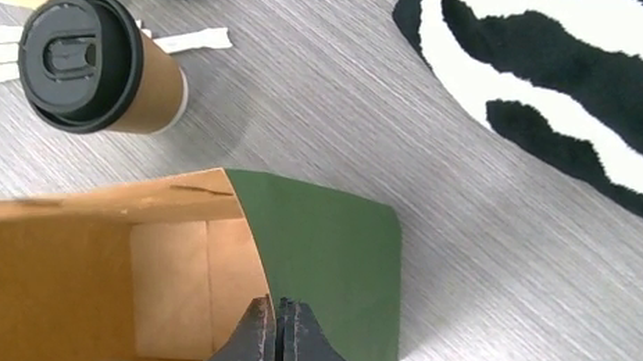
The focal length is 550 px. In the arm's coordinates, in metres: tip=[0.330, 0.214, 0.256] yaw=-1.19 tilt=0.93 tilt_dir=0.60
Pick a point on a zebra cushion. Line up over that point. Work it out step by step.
Zebra cushion: pixel (579, 32)
Going straight down, the gripper lands at: (386, 280)
Offset right in the image ~ 0.108 m
Offset up in the image ~ 0.131 m
Image right, in the arm's axes = (cos(yaw), sin(yaw)) = (cos(-1.19), sin(-1.19)) = (0.372, -0.928)
Image up, in the arm's axes = (-sin(yaw), cos(yaw)) = (0.928, 0.372)
Move = offset right * image right + offset up * image up = 0.108 * (0.372, -0.928) + 0.131 * (0.928, 0.372) = (0.162, -0.051) m
Goal = tip + move = (0.330, 0.214) + (0.162, -0.051) = (0.492, 0.163) m
Length of the move = sqrt(0.162**2 + (-0.051)**2) = 0.170 m
Already lined up (within 0.02 m)? 0.170 >= 0.02, so no
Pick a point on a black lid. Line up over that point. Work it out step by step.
Black lid: pixel (79, 60)
Going straight down, the gripper lands at: (386, 280)
Offset right in the image ~ -0.171 m
Offset up in the image ~ 0.134 m
Image right, in the arm's axes = (cos(yaw), sin(yaw)) = (cos(-1.19), sin(-1.19)) = (0.372, -0.928)
Image up, in the arm's axes = (-sin(yaw), cos(yaw)) = (0.928, 0.372)
Move = offset right * image right + offset up * image up = -0.171 * (0.372, -0.928) + 0.134 * (0.928, 0.372) = (0.061, 0.209) m
Goal = tip + move = (0.330, 0.214) + (0.061, 0.209) = (0.391, 0.423) m
Length of the move = sqrt(0.061**2 + 0.209**2) = 0.218 m
Already lined up (within 0.02 m)? 0.218 >= 0.02, so no
